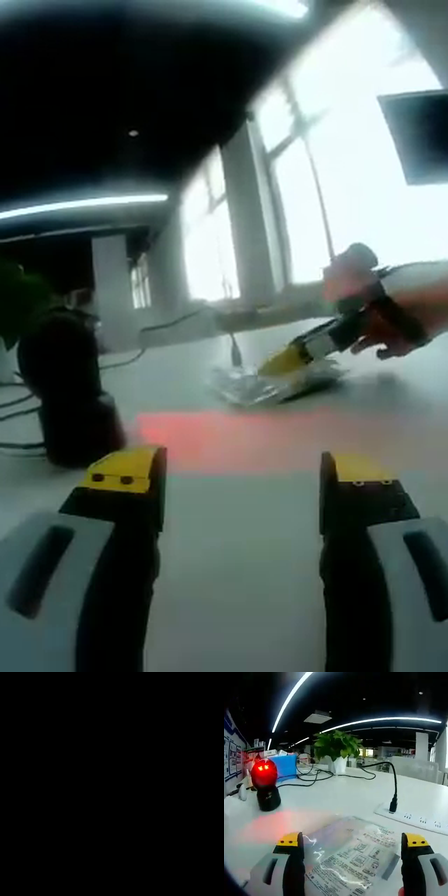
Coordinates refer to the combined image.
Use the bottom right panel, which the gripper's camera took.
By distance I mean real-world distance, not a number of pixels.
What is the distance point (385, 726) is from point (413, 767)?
4406 millimetres

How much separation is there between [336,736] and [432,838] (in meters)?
0.65

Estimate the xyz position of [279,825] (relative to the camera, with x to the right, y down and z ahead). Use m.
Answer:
(-0.129, 0.087, 0.179)

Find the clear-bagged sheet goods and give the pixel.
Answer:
(355, 856)

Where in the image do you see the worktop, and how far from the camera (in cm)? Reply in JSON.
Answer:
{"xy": [340, 798], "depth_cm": 30.8}

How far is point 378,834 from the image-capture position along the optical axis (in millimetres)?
133

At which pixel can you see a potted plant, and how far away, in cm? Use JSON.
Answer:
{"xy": [336, 747], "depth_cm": 60.7}

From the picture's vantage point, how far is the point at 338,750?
612 mm

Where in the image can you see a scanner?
(265, 784)

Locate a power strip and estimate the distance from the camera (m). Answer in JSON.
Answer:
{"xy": [425, 822], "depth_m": 0.141}

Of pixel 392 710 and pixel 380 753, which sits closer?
pixel 392 710

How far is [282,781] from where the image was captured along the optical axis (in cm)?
54.4

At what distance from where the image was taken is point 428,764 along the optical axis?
0.52 metres

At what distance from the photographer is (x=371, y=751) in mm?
5105

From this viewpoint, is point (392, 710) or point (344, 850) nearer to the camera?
point (344, 850)

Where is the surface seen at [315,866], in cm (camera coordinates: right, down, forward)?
(-3.2, 10.0, 9.0)

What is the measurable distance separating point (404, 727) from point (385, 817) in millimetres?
5021

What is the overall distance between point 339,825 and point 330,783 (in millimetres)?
307

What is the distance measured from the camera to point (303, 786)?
0.44 meters

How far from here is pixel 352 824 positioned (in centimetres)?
17.0

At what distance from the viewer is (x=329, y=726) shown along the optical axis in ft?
14.78

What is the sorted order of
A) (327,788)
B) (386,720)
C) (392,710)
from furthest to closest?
(386,720), (392,710), (327,788)
